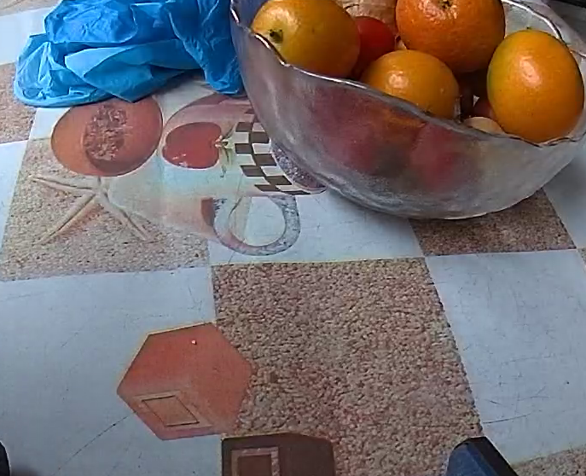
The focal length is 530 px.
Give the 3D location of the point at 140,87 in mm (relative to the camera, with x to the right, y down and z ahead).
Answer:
(-58, -60, 194)

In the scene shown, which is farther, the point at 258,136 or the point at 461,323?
the point at 258,136

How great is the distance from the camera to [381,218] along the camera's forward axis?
167mm

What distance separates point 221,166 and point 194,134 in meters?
0.020

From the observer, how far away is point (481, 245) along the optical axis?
16.3cm

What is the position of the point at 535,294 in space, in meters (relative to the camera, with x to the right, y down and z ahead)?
(0.076, 0.016, 0.152)

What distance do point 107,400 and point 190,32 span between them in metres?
0.137

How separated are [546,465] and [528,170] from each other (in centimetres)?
7.8

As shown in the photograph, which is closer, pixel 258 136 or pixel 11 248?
pixel 11 248

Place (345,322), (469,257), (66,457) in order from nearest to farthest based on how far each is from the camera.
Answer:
(66,457), (345,322), (469,257)

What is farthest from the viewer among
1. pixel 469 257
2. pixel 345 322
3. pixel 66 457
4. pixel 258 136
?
pixel 258 136

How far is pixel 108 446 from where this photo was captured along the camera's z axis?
108 mm

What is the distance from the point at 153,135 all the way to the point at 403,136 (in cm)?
9.8

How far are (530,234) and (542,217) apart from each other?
12 mm

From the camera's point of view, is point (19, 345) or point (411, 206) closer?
point (19, 345)

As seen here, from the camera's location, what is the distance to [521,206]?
178 millimetres

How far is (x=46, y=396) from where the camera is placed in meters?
0.114

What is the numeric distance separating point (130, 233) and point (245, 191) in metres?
0.039

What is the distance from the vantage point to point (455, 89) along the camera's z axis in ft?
0.525

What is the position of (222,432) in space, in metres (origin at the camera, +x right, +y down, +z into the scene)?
(-0.016, 0.045, 0.114)

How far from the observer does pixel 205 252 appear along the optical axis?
0.488 ft

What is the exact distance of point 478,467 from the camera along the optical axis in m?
0.094

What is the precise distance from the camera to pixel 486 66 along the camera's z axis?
16.6 cm
